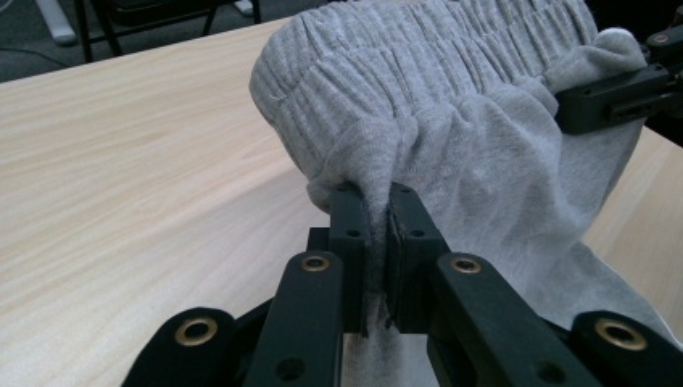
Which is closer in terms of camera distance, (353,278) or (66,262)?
(353,278)

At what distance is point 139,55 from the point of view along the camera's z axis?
1.088 ft

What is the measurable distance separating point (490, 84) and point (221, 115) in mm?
230

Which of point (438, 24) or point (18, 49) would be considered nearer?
point (438, 24)

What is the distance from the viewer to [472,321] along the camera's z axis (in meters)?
0.056

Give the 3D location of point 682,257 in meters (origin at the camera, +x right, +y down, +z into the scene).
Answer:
(0.283, 0.053, 0.289)

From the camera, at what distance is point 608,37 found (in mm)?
145

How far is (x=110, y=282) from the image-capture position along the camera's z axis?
0.657 feet

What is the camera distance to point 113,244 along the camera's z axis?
21.5 cm

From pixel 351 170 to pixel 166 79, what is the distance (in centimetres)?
28.8

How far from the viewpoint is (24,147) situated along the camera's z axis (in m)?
0.247

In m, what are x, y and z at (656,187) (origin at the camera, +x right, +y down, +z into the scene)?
(0.310, -0.006, 0.342)

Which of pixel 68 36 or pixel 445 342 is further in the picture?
pixel 68 36

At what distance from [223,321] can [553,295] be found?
243 millimetres

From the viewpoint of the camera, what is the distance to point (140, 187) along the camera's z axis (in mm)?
243

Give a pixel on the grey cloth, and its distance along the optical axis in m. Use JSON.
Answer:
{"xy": [451, 113], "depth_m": 0.122}

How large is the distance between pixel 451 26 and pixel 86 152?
26.0cm

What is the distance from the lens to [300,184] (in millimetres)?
269
